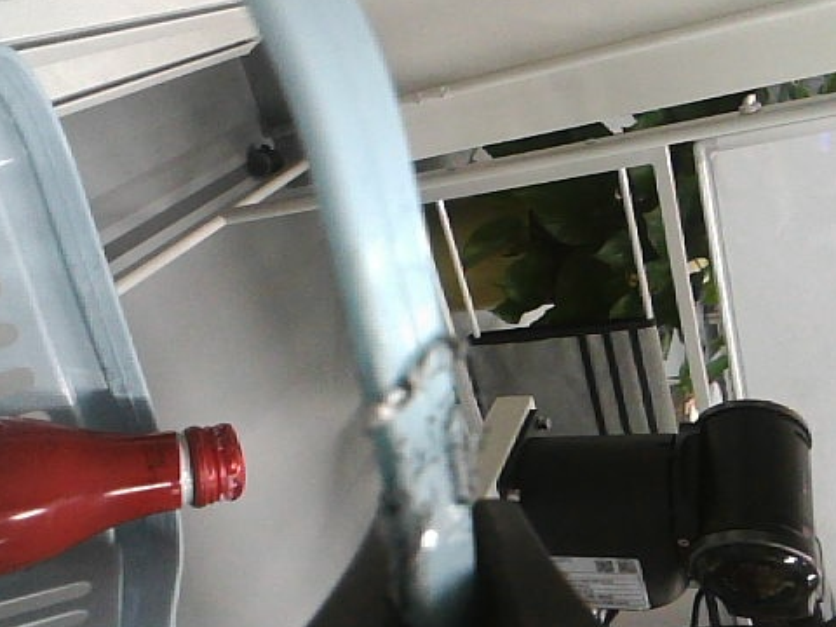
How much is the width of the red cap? Roughly 0.7 in.
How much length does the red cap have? Around 1.0 in, longest side.
